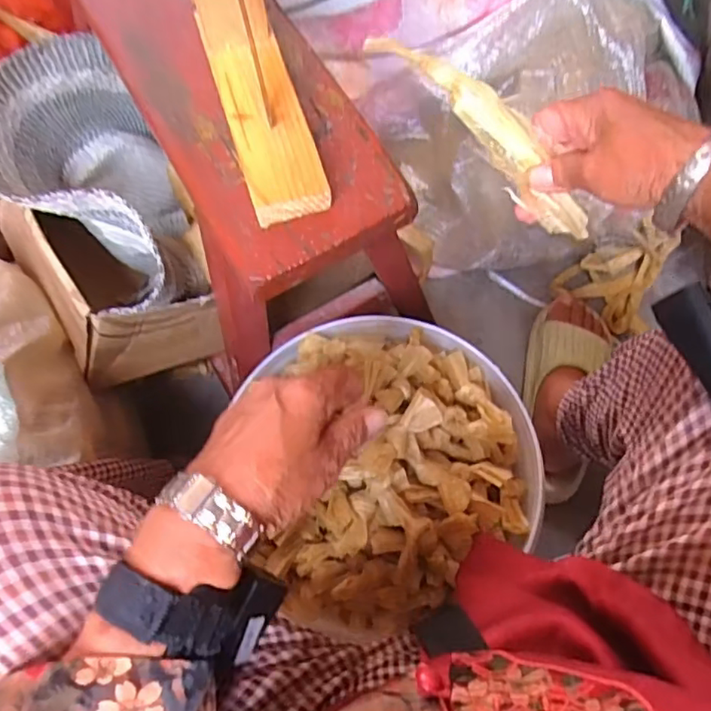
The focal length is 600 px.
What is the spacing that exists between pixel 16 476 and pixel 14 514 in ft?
0.087

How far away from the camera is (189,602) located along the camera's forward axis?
0.255 meters

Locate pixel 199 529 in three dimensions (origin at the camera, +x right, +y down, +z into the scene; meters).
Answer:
(-0.069, 0.077, 0.267)

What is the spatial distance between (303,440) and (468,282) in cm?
55.2

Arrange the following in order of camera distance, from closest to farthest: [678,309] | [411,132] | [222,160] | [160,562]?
1. [160,562]
2. [678,309]
3. [222,160]
4. [411,132]

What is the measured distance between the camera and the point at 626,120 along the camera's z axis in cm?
32.3

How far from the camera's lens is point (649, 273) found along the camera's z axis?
2.549 ft

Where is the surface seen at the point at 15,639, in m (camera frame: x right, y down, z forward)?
(-0.153, 0.128, 0.271)

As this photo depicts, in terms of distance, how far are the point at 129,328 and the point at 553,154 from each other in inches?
13.77

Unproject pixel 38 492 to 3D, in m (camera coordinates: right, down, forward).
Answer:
(-0.161, 0.070, 0.305)

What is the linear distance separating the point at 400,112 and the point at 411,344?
31.6 centimetres

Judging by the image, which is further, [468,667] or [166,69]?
[166,69]

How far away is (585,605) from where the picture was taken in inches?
13.88

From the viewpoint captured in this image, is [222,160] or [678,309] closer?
[678,309]

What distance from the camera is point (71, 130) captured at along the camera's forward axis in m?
0.520

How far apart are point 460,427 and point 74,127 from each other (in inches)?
16.36

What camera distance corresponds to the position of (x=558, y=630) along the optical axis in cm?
32.0

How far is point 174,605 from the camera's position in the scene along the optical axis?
0.251 m

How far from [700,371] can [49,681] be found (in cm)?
34.0

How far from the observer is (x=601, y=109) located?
13.28 inches

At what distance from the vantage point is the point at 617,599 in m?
0.337

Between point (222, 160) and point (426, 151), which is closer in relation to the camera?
point (222, 160)

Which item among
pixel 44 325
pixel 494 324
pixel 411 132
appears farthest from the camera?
pixel 494 324
